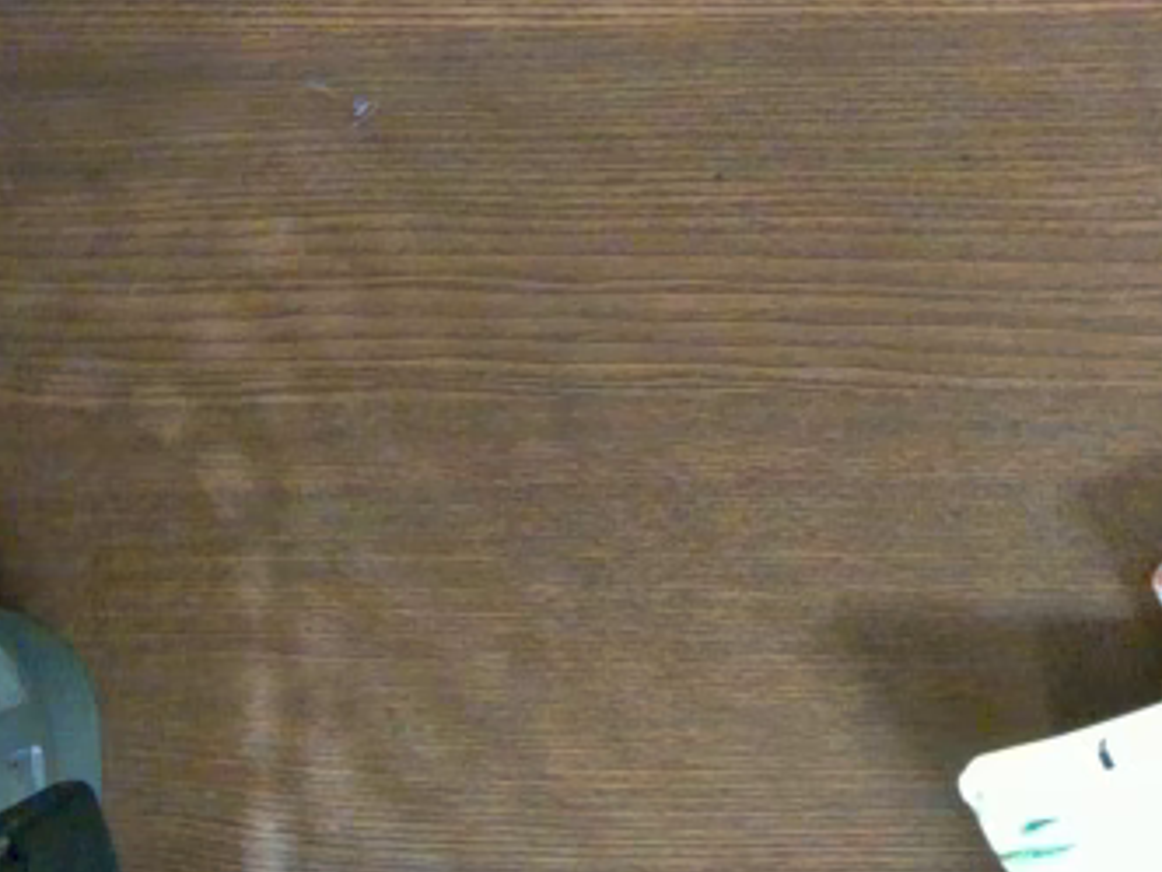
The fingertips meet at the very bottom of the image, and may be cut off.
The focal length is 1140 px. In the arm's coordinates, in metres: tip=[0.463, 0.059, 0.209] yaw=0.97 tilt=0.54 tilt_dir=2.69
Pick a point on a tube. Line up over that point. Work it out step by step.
Tube: at (1104, 803)
Spot straight below the gripper: (756, 629)
Error right in the image ≈ 0.083 m
Error up in the image ≈ -0.036 m
Image right, in the arm's axes = (cos(yaw), sin(yaw)) = (cos(0.97), sin(0.97)) = (0.565, 0.825)
Image up, in the arm's axes = (-sin(yaw), cos(yaw)) = (-0.825, 0.565)
Move = error right * image right + error up * image up = 0.083 * (0.565, 0.825) + (-0.036) * (-0.825, 0.565) = (0.077, 0.048) m
Target = tip + move = (0.463, 0.059) + (0.077, 0.048) = (0.540, 0.107) m
Distance to move = sqrt(0.077^2 + 0.048^2) = 0.091 m
Already lined up (within 0.02 m)? 0.091 >= 0.02, so no
